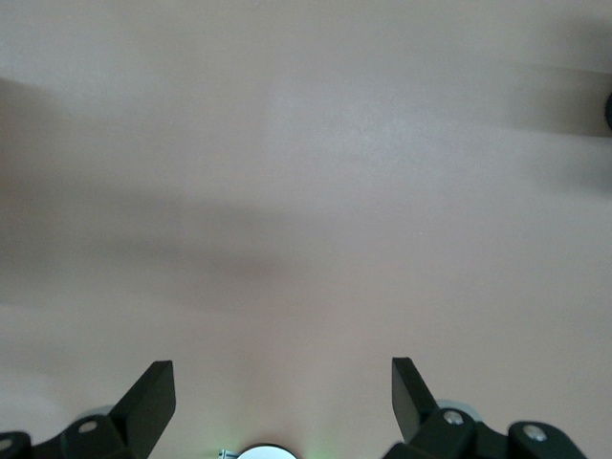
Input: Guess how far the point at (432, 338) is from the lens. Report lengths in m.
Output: 0.676 m
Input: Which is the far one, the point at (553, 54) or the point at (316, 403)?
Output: the point at (316, 403)
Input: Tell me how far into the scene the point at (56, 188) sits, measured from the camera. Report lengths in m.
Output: 0.633 m
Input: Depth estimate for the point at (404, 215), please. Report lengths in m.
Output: 0.636 m
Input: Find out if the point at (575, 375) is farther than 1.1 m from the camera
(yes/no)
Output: no
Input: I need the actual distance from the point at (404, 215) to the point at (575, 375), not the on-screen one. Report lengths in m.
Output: 0.450 m
